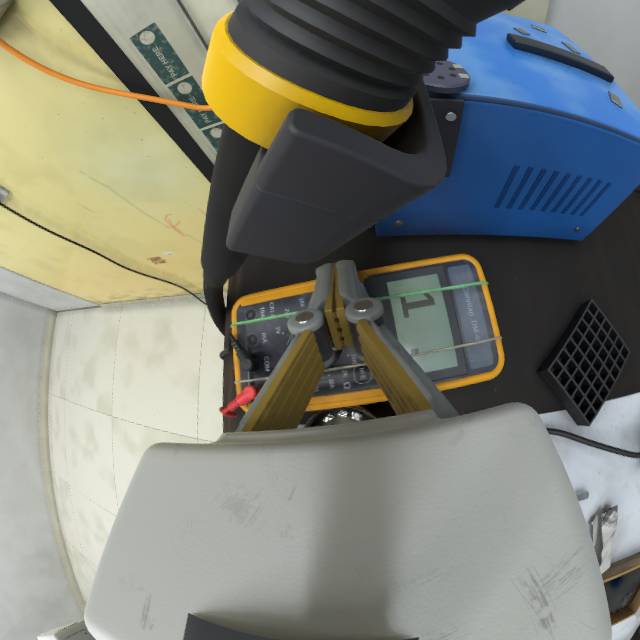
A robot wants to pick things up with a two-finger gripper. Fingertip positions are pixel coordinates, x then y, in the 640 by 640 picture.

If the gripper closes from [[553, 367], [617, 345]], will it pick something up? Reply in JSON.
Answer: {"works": false, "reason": "finger_hits_object"}

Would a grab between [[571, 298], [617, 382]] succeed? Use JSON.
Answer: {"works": true}

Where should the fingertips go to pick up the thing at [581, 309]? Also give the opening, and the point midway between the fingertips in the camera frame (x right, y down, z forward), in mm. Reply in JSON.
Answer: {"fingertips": [[554, 324], [612, 392]], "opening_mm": 89, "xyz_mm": [217, 32, 158]}

